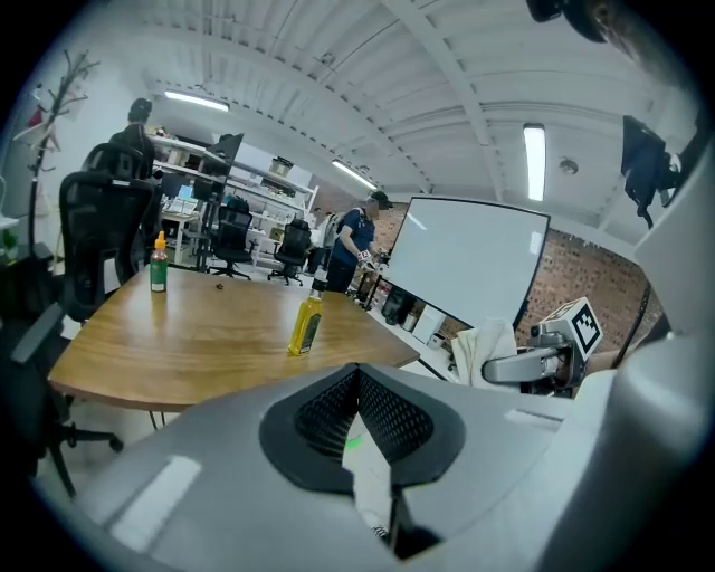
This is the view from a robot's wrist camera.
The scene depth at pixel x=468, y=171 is 2.2 metres.
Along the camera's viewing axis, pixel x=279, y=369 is 0.3 metres out.
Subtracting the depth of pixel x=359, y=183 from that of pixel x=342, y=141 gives -1.6 metres.
